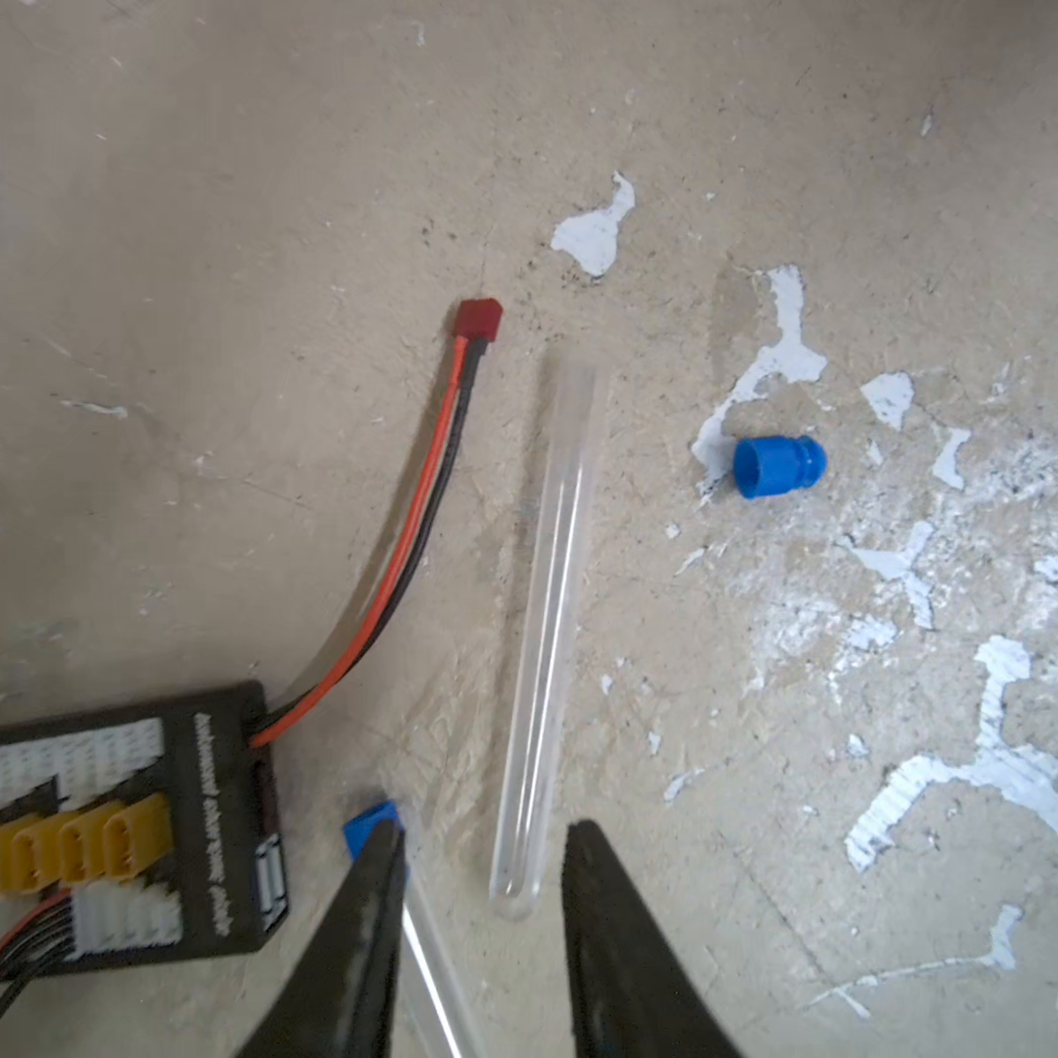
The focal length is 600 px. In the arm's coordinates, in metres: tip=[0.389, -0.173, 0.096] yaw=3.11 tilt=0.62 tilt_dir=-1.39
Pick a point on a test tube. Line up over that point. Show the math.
Test tube: pixel (542, 633)
Where the gripper would land: (525, 744)
Gap right in the picture ≈ 0.005 m
Gap up in the picture ≈ 0.030 m
Picture right, in the arm's axes = (cos(yaw), sin(yaw)) = (cos(3.11), sin(3.11)) = (-1.000, 0.032)
Picture up, in the arm's axes = (-sin(yaw), cos(yaw)) = (-0.032, -1.000)
Move = gap right × picture right + gap up × picture up = 0.005 × (-1.000, 0.032) + 0.030 × (-0.032, -1.000) = (-0.006, -0.030) m
Goal = tip + move = (0.389, -0.173) + (-0.006, -0.030) = (0.383, -0.203) m
Distance to move = √((-0.006)² + (-0.030)²) = 0.031 m
Lined up to begin with (within 0.02 m)? 0.031 ≥ 0.02, so no
